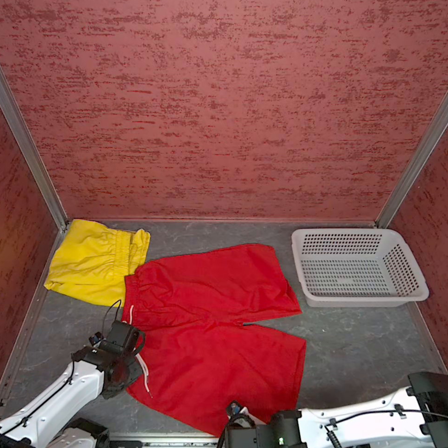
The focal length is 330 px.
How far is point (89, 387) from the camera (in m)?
0.56
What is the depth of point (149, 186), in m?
1.15
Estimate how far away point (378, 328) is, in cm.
97.7
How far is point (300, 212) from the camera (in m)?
1.25
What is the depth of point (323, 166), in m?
1.09
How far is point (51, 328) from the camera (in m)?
0.96
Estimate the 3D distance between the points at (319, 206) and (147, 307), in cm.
70.9
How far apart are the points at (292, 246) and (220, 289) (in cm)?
26.0
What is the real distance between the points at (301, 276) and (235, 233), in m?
0.33
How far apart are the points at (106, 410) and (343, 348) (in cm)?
64.8
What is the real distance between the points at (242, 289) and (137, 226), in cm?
46.7
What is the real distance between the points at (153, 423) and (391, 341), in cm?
68.6
